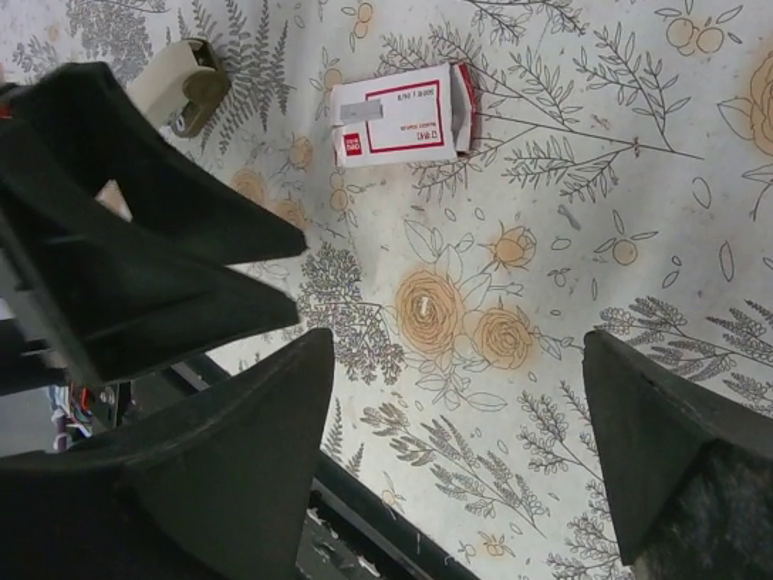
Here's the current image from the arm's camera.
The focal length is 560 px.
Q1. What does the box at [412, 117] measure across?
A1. 37 millimeters.

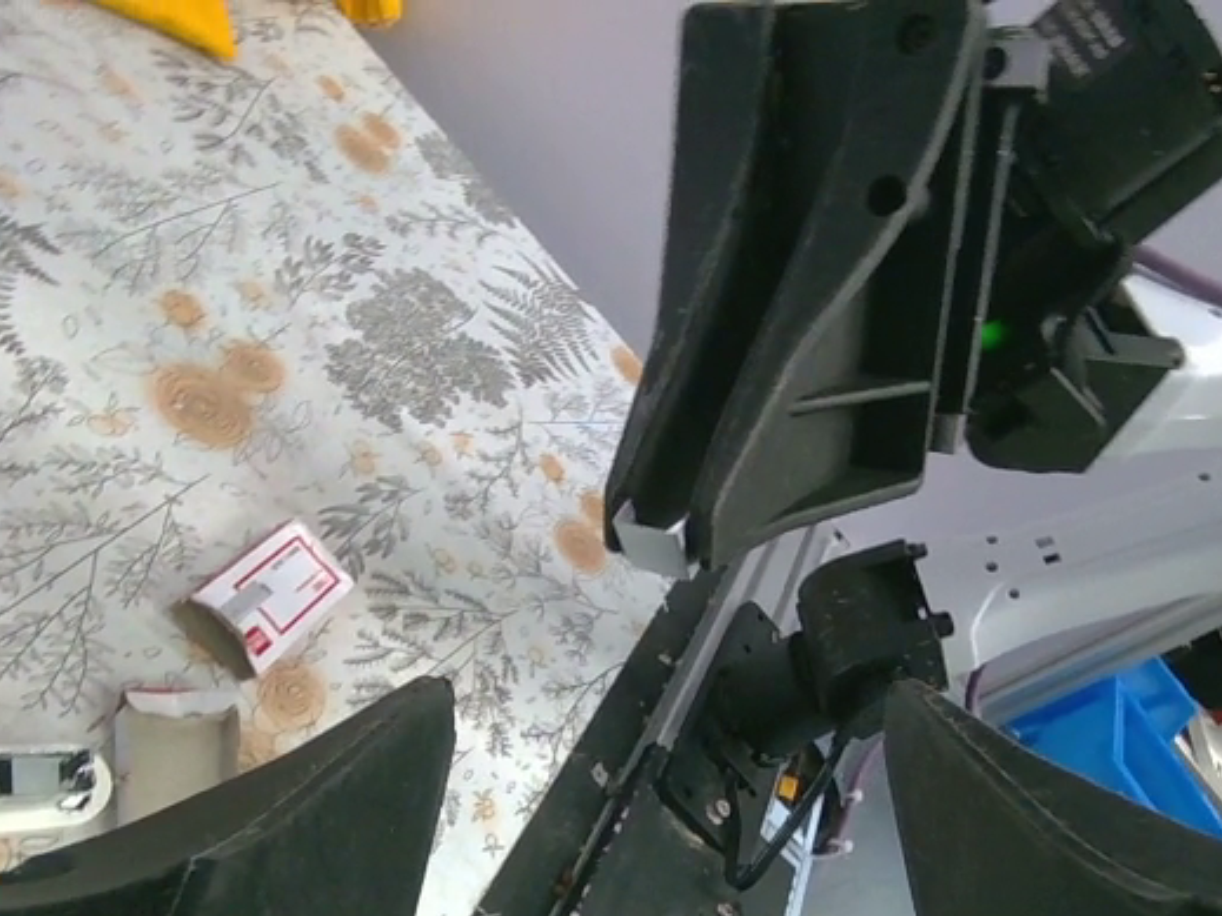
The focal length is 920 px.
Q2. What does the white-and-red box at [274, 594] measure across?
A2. 41 millimeters.

